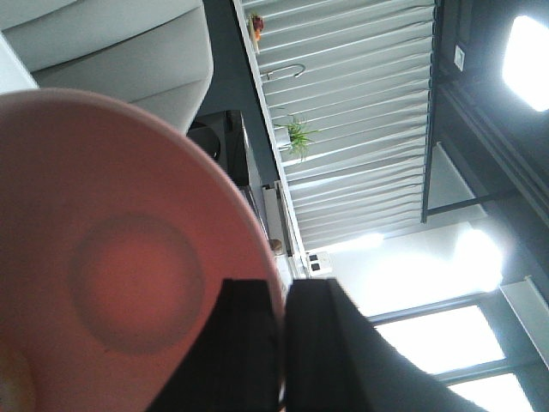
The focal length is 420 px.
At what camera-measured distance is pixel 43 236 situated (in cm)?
17.1

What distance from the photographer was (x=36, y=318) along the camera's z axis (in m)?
0.171

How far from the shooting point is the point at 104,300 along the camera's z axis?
0.587 ft

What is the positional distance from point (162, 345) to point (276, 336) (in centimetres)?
9.4

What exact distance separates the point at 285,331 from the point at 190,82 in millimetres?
1008

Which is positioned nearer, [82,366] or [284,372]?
[284,372]

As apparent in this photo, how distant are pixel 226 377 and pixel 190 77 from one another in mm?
1023

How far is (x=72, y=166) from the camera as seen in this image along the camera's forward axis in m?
0.160

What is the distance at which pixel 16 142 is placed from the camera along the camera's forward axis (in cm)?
14.6

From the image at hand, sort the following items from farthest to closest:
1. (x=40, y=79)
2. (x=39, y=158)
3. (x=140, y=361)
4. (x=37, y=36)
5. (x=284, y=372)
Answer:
(x=40, y=79)
(x=37, y=36)
(x=140, y=361)
(x=39, y=158)
(x=284, y=372)

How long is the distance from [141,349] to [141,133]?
93mm

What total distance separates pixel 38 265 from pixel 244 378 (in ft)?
0.408

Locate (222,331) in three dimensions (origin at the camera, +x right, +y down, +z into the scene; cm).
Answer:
(-1.2, 3.2, 9.9)

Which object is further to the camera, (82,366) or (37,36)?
(37,36)

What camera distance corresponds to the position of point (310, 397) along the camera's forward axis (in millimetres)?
85

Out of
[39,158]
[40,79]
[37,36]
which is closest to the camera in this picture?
[39,158]

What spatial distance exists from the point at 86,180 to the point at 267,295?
9.5 cm

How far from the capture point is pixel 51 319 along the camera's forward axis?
173mm

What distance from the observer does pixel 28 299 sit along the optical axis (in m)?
0.170

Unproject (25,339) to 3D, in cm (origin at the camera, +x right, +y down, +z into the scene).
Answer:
(-9.7, 5.7, 16.8)

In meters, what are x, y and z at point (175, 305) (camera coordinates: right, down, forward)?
(-0.040, 0.045, 0.176)

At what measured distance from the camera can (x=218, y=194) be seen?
0.488 ft
